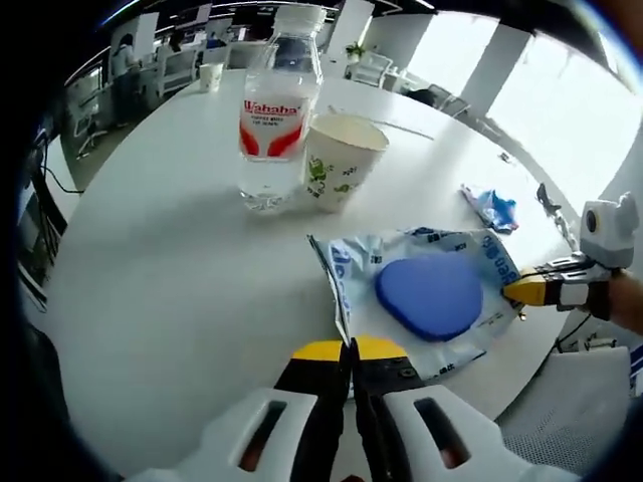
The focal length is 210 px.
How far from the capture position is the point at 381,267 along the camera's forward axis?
0.161 m

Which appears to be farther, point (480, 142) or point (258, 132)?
point (480, 142)

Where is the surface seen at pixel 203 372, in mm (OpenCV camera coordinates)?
(-90, 81, 100)

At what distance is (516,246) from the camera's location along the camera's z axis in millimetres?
306

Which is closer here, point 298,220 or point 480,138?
point 298,220

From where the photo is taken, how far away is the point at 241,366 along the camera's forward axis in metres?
0.112

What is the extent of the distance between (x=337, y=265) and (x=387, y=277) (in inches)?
1.53

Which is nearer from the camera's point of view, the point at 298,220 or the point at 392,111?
the point at 298,220

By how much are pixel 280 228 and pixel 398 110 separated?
64.0cm

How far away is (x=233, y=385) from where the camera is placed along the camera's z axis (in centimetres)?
10.3

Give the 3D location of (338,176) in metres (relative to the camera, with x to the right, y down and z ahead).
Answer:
(-0.003, -0.061, 0.173)

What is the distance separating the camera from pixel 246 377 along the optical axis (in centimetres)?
10.9

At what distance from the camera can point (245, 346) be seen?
120 mm

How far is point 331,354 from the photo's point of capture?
0.289 ft

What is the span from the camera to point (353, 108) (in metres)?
0.452

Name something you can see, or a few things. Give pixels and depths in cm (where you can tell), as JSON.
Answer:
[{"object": "clear water bottle", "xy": [271, 110]}, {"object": "paper cup", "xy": [337, 161], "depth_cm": 16.1}, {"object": "blue-printed packet", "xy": [360, 285], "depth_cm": 14.8}]

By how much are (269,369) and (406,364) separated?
90 millimetres
